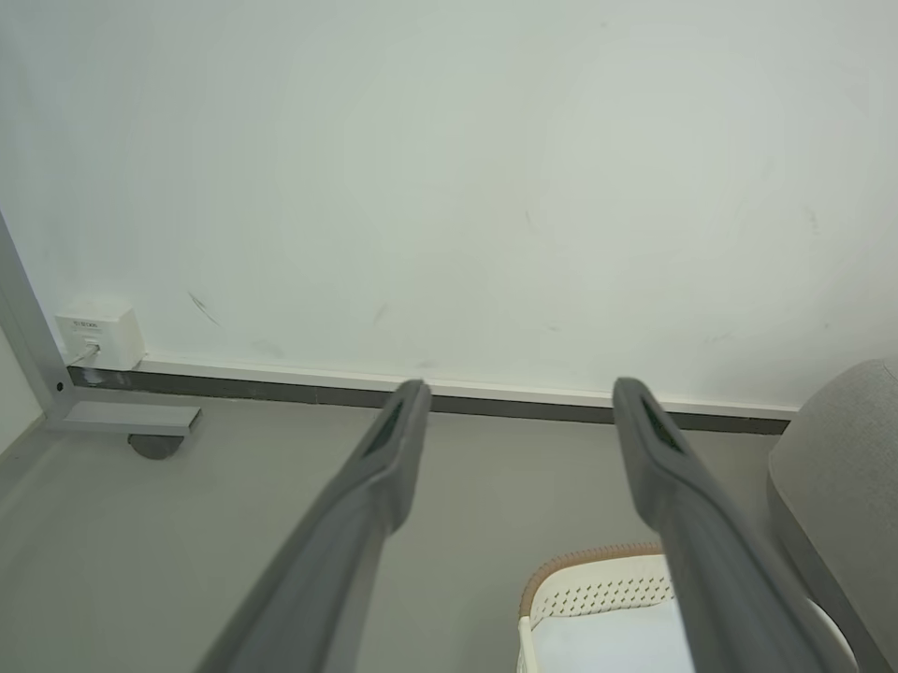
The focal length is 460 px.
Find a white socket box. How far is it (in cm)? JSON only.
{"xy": [99, 337], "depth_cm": 66.1}
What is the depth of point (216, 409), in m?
0.761
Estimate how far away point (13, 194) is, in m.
0.586
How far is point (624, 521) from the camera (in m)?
0.706
